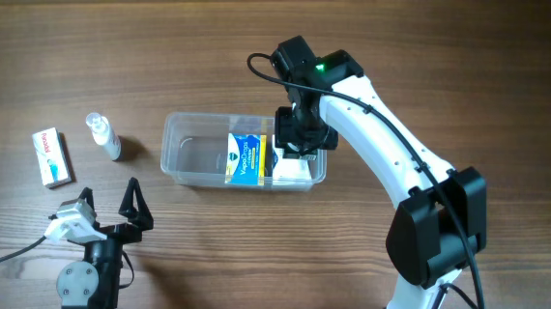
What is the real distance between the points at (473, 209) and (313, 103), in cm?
23.4
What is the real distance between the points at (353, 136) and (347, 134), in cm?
1.5
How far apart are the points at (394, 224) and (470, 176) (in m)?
0.091
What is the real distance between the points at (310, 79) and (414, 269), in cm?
26.1
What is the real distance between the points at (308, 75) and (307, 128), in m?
0.142
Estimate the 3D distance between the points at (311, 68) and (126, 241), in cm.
40.4
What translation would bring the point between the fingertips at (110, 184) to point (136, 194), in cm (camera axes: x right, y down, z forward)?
5.0, 1.5, -2.2
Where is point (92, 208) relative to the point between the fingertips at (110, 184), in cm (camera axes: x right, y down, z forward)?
-3.7, 4.1, 1.8
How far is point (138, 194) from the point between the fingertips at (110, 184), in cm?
6.1
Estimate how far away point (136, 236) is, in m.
0.710
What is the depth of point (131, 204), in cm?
69.0
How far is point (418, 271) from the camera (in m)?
0.483
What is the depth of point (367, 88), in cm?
54.6
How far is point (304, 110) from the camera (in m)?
0.619
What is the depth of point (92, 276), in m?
0.592
